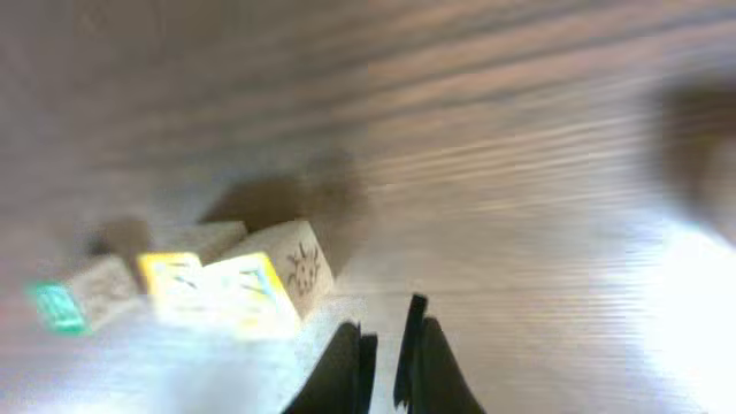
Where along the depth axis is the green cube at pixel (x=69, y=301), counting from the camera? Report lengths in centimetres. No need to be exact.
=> 18 cm.
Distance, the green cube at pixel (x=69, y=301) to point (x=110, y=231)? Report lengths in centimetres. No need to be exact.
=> 4 cm.
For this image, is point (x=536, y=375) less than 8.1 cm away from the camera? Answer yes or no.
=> No.
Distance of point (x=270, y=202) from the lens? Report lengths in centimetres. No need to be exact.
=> 15 cm.
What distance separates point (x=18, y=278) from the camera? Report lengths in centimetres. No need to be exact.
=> 24 cm.
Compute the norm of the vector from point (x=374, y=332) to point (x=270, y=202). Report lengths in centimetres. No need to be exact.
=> 7 cm.
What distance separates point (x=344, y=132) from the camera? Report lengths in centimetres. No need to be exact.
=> 13 cm.
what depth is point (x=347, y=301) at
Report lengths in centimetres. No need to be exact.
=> 16 cm.
